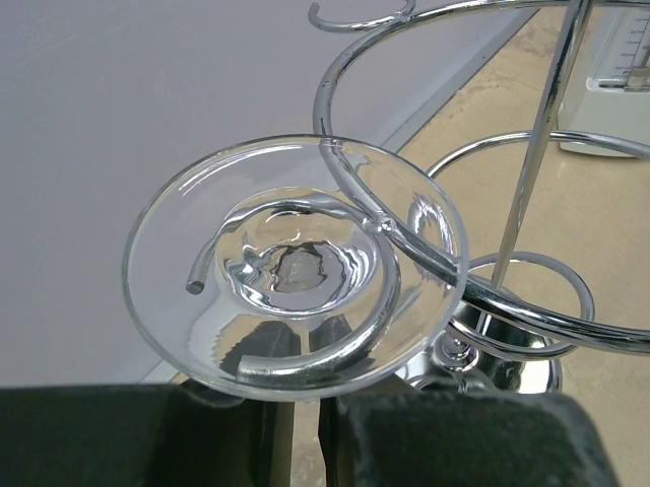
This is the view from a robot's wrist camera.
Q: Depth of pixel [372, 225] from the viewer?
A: about 0.094 m
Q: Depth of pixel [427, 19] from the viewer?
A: about 0.160 m
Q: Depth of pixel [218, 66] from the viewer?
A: about 0.289 m
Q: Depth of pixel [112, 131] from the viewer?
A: about 0.250 m
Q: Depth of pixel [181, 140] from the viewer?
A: about 0.289 m
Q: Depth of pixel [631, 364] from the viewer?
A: about 0.283 m
